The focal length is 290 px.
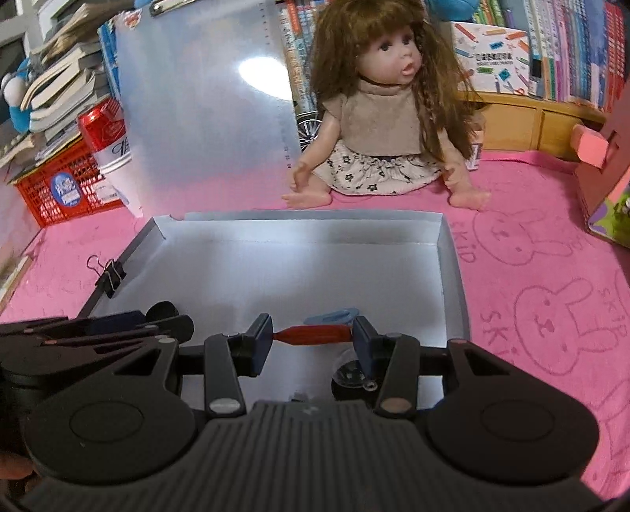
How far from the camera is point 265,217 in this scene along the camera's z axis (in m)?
0.265

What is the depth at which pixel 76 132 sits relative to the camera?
1.029 ft

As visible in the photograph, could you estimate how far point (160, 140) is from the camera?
1.069 feet

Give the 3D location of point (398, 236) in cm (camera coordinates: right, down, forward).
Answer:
(7.3, -1.2, 24.0)

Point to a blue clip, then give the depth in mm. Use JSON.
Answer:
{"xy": [333, 316], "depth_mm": 195}

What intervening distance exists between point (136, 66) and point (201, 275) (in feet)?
0.983

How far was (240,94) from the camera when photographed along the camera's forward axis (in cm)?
31.1

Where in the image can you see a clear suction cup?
(349, 372)

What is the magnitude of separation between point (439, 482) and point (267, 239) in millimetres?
250

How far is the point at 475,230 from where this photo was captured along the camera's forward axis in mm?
246

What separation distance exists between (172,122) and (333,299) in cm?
30.0

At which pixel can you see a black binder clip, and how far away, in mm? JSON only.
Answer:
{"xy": [110, 276], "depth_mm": 237}

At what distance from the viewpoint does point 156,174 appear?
0.338m

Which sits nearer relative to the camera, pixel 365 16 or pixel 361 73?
pixel 365 16

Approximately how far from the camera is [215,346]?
84 millimetres

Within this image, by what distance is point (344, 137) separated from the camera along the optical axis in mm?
310

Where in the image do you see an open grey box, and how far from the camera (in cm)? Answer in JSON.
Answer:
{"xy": [453, 252], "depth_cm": 19.0}

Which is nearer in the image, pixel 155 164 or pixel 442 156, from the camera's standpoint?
pixel 442 156

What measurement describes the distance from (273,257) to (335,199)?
0.331ft

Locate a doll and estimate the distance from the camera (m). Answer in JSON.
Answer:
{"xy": [378, 110], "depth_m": 0.268}

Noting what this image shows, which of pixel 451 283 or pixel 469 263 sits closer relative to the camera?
pixel 451 283

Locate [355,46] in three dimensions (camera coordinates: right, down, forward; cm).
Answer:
(3.8, -17.9, 21.0)
